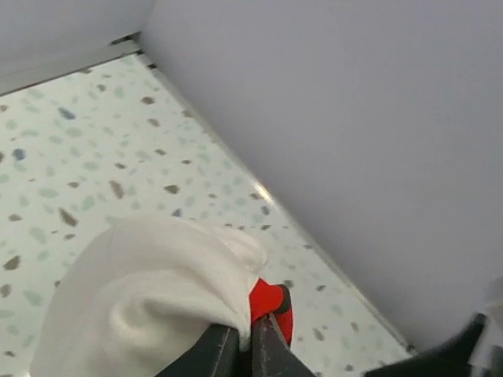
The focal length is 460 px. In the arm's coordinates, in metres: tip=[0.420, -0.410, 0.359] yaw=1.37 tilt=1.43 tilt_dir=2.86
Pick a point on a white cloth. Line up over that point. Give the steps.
White cloth: at (159, 278)
Going straight down, the gripper lands at: (247, 317)
Gap right in the picture ≈ -0.031 m
Gap up in the picture ≈ 0.005 m
Picture right, in the arm's axes = (cos(yaw), sin(yaw)) = (cos(1.37), sin(1.37)) = (0.199, 0.980)
Picture up, in the arm's axes = (-sin(yaw), cos(yaw)) = (-0.980, 0.199)
Move = gap right × picture right + gap up × picture up = -0.031 × (0.199, 0.980) + 0.005 × (-0.980, 0.199) = (-0.011, -0.029) m
New position = tip + move = (0.420, -0.410) + (-0.011, -0.029) = (0.409, -0.439) m
Distance to move = √((-0.011)² + (-0.029)²) = 0.031 m
Lined up before moving (within 0.02 m)? 0.031 ≥ 0.02, so no
